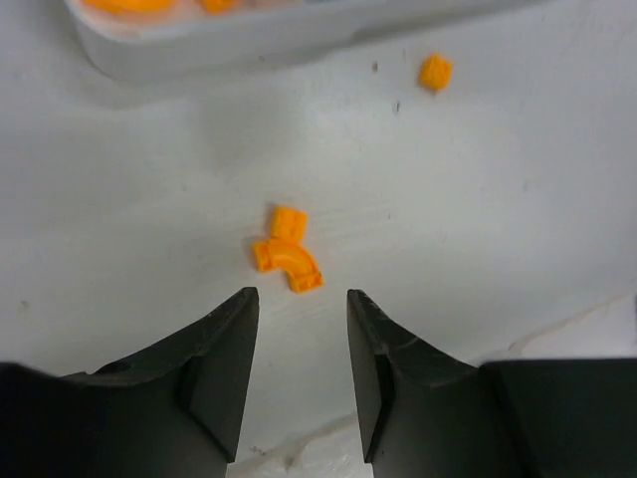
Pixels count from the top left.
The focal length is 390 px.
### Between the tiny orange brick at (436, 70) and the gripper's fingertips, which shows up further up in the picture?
the tiny orange brick at (436, 70)

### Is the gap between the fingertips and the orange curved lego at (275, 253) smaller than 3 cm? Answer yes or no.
no

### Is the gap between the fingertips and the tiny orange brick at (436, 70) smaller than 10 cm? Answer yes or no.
no

